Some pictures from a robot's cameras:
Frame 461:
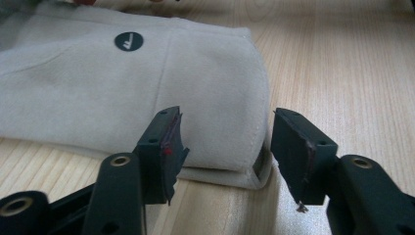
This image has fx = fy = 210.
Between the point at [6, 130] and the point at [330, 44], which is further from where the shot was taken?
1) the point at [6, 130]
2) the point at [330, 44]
2)
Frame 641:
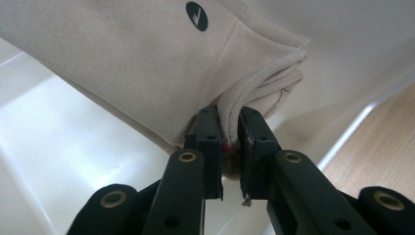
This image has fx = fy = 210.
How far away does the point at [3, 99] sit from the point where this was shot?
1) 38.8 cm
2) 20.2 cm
2)
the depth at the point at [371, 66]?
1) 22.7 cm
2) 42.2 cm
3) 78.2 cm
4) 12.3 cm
1)
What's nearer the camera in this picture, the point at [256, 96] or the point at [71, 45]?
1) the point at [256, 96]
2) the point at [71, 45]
2)
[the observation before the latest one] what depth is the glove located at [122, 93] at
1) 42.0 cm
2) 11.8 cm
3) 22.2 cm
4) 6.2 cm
2)
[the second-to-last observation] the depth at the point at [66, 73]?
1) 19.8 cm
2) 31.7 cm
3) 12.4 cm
3)
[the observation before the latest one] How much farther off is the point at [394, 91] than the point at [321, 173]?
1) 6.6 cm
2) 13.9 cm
1)
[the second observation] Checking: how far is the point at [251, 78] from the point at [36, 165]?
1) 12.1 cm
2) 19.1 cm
2)
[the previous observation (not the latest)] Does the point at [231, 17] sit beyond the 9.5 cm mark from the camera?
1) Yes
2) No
1)
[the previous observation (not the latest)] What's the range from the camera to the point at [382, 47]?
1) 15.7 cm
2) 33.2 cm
1)
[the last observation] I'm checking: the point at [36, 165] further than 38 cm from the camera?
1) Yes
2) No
2)
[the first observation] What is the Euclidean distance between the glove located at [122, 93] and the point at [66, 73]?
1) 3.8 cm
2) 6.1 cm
1)
